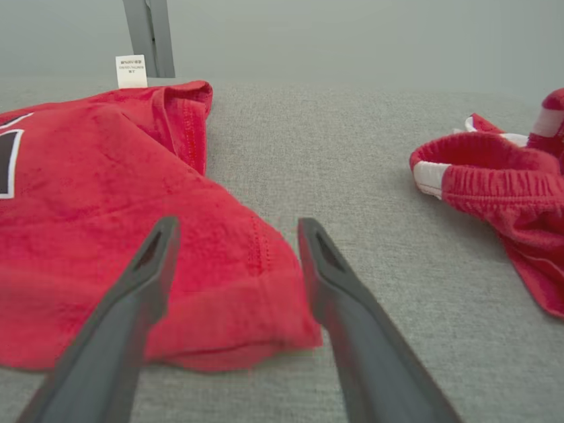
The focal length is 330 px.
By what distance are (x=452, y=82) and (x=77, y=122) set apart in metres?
0.697

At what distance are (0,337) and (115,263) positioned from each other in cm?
5.5

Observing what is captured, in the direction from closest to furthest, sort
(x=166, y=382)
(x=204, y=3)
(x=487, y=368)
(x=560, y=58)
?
1. (x=166, y=382)
2. (x=487, y=368)
3. (x=204, y=3)
4. (x=560, y=58)

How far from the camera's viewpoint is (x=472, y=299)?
17.6 cm

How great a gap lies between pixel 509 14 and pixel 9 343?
78.9 cm

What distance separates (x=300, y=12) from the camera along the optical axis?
0.567m

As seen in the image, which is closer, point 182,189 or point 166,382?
point 166,382

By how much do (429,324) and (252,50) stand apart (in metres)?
0.574

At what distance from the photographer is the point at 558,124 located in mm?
215

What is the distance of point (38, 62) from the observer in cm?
57.6

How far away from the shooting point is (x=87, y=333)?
62mm

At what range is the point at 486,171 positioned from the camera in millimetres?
185

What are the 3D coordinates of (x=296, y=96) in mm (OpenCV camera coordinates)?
(14, -111, 324)

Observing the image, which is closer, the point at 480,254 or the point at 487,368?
the point at 487,368

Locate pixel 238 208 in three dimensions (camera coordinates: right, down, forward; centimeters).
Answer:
(-2.3, -0.2, 17.0)

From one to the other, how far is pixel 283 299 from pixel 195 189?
7.0 cm

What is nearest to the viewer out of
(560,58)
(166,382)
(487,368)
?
(166,382)

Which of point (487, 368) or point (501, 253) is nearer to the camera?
point (487, 368)

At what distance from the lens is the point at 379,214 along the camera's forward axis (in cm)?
20.9

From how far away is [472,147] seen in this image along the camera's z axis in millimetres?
213

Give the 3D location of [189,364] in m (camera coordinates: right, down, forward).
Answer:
(-0.038, 0.062, 0.133)

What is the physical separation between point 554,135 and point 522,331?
125 millimetres

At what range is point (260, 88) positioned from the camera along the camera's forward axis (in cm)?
33.2
